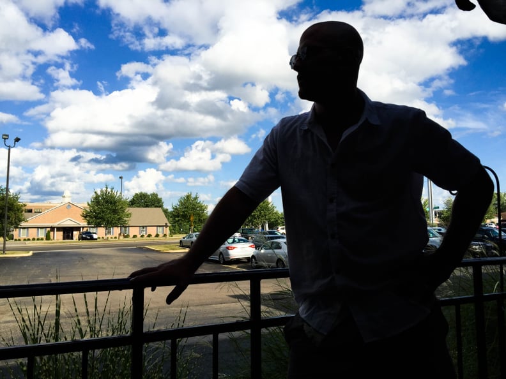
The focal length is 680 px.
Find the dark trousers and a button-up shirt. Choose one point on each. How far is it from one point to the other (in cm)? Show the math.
Dark trousers: pixel (371, 356), depth: about 175.0 cm
Button-up shirt: pixel (358, 210), depth: about 177.9 cm
Gap in the image plane: about 37.3 cm
Depth gap = 177.9 - 175.0 = 2.9 cm
Straight-line distance = sqrt(gap in the image plane^2 + depth gap^2) = sqrt(37.3^2 + 2.9^2) = 37.4 cm
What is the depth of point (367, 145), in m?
1.82
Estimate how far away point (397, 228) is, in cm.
179.5
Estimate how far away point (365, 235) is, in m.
1.77
